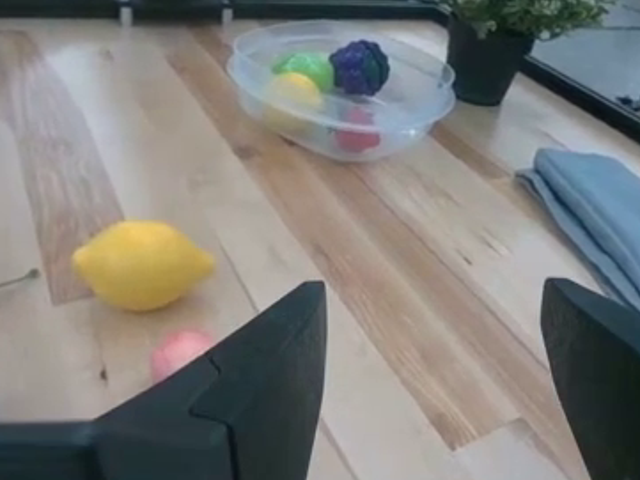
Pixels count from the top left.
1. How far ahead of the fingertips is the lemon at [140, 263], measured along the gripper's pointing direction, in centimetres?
About 13.8 cm, forward only.
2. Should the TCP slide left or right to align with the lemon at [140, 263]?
For the lemon at [140, 263], it's left.
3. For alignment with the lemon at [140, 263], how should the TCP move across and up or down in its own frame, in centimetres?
Shift 12.0 cm to the left and 6.2 cm down.
